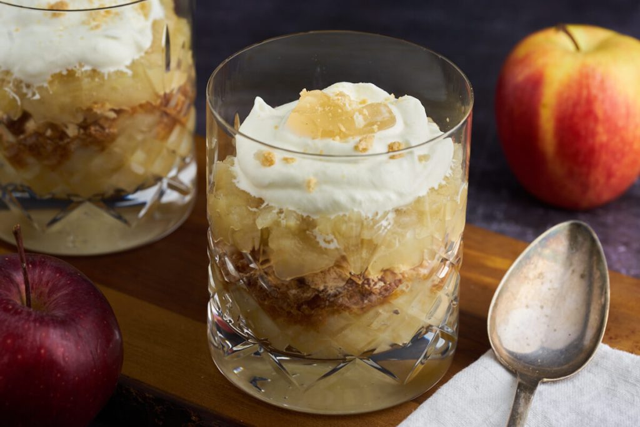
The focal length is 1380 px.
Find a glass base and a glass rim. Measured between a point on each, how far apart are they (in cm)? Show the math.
Glass base: pixel (332, 374), depth ≈ 43.9 cm
Glass rim: pixel (337, 156), depth ≈ 39.8 cm
Difference across the image ≈ 6.7 cm
Depth difference = 43.9 - 39.8 = 4.1 cm
Straight-line distance = √(difference across the image² + depth difference²) = √(6.7² + 4.1²) = 7.9 cm
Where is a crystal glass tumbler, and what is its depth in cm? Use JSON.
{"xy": [335, 218], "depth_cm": 40.7}
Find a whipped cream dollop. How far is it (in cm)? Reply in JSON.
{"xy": [341, 172], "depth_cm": 40.6}
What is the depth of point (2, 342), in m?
0.41
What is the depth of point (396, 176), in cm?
40.9
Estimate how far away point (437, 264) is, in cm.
43.4
